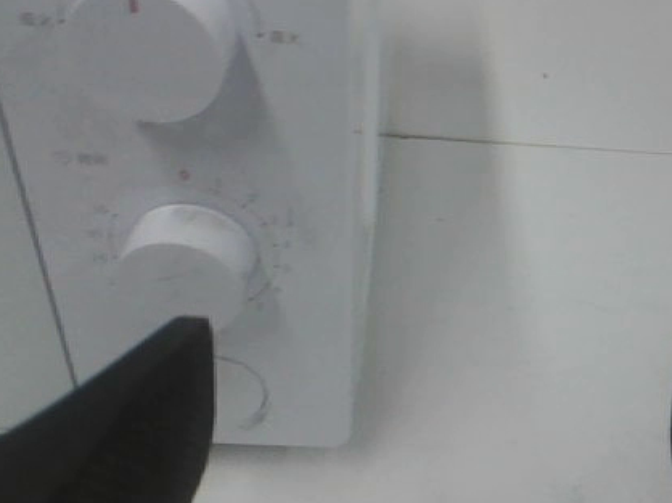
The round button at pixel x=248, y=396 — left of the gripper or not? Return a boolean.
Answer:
True
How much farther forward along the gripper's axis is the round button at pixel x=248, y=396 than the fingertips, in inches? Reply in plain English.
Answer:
Measured along the approach axis, the fingertips are short of the round button at pixel x=248, y=396 by 5.1 inches.
